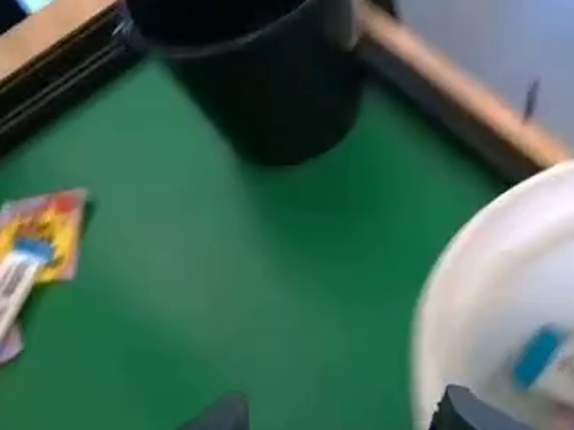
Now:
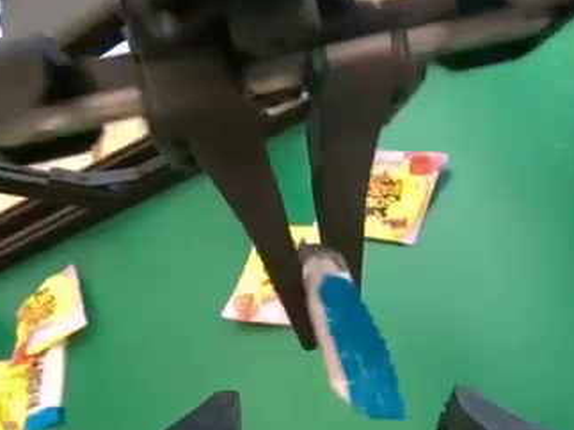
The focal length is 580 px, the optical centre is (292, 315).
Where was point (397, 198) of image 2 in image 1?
[50, 239]
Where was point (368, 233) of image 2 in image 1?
[37, 279]
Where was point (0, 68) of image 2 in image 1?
out of view
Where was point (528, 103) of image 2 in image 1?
[168, 132]
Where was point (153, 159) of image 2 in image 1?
out of view
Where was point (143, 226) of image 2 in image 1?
out of view
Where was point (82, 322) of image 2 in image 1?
out of view
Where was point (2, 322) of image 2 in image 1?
out of view
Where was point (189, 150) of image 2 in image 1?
moved
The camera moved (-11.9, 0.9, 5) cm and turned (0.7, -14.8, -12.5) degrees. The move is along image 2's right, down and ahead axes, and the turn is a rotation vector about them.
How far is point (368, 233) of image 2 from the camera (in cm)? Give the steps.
Same point in image 1: (37, 279)
Lens distortion: small
Without the rotation = (37, 279) rotated by (-0.7, 14.8, 12.5) degrees = (212, 254)
Disparity in x = 212 - 368 = -156 px
Pixels from centre = 212 - 292 = -80 px
Depth = (focal length × move right - pixels from centre × move ahead) / disparity = (580 × (-11.9) - (-80) × 5) / (-156) = (-6902 - (-400)) / (-156) = -6502 / (-156) = 41.7 cm
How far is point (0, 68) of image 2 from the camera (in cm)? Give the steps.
Same point in image 1: out of view, so can't triangulate
Depth by eye ≈ 14.5 cm
